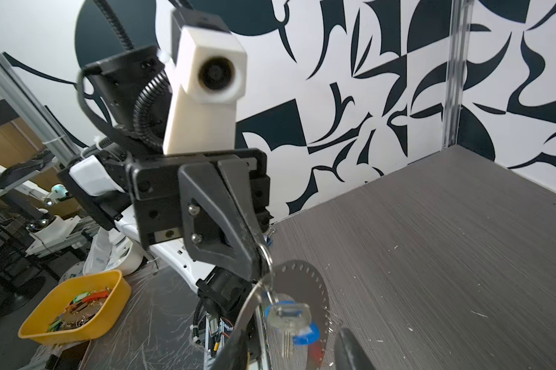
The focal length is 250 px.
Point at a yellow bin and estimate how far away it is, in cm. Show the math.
Position in the image: (33, 329)
Edge pixels: (27, 318), (127, 300)
Span in the image = √((127 - 27)² + (318 - 300)²) = 102 px
True span ≈ 25.4 cm
Distance = focal length × true span / span in the image = 250 × 25.4 / 102 = 62.3 cm
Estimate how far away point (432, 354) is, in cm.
40.3
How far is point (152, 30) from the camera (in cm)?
52.0
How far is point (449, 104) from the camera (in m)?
0.777
